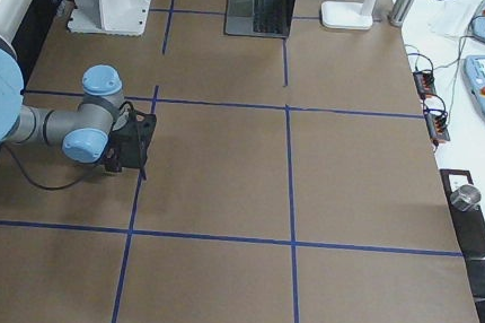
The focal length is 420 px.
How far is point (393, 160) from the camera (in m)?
1.135
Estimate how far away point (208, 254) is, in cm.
99.0
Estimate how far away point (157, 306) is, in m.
0.928
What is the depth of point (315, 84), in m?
1.293
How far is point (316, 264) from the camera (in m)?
0.977
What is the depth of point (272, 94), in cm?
126.7
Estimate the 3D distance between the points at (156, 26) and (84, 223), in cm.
71.4
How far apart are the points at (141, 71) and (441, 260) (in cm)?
95.9
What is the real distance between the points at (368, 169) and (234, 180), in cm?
36.3
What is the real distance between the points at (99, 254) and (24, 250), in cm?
18.3
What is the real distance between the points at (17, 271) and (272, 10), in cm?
111.3
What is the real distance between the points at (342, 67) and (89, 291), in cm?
97.1
